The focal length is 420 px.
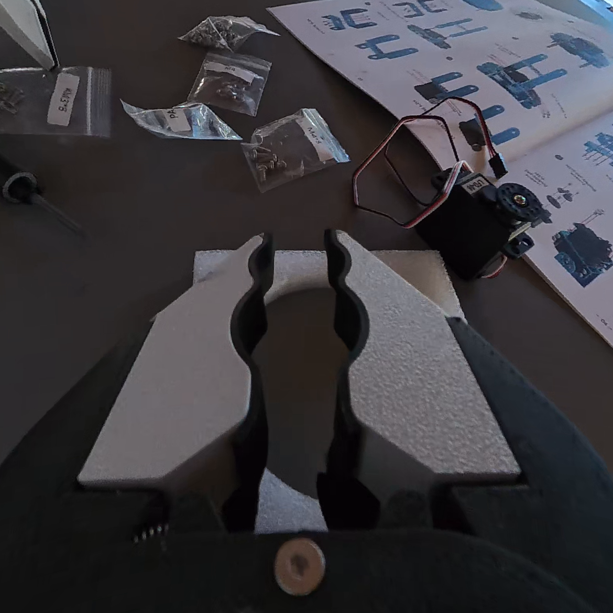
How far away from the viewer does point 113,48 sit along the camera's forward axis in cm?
24.6

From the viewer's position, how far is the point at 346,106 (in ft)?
0.869

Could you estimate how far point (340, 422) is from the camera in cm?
16.8

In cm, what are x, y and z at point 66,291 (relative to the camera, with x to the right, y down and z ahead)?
(-9.7, -0.7, 17.1)

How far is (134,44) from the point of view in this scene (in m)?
0.253

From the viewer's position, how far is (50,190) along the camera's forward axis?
191 mm

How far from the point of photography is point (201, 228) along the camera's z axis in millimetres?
199

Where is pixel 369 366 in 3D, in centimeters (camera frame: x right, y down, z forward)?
(1.3, 1.1, 8.4)

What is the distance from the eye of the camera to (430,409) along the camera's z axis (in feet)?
0.248

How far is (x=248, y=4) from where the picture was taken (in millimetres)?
302

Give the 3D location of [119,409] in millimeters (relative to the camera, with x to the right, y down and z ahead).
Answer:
(-33, 18, 76)

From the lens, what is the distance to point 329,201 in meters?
0.223
